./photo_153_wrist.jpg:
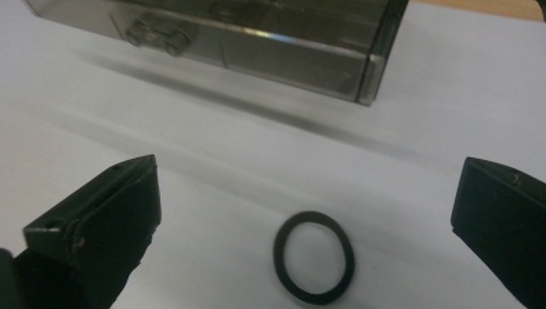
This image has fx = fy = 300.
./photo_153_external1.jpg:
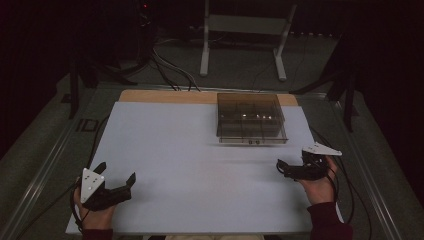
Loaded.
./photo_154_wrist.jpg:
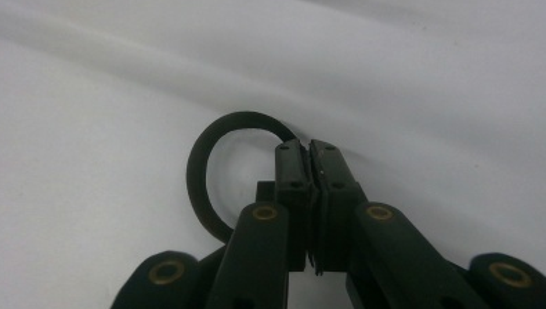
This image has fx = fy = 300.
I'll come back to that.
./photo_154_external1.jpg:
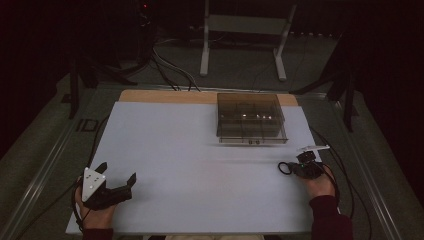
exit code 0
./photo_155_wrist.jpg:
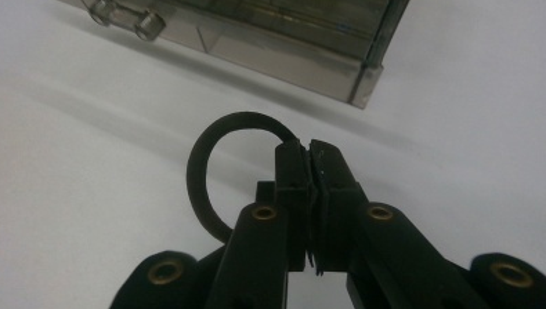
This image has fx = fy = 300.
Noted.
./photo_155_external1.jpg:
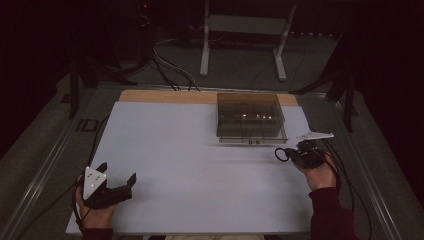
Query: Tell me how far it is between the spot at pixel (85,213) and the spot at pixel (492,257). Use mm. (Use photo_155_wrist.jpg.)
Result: 204 mm
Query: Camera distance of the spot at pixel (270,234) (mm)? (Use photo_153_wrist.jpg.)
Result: 181 mm
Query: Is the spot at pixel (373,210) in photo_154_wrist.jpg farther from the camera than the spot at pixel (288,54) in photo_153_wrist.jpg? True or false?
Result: false
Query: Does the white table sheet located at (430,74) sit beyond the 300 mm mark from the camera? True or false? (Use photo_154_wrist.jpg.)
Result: false
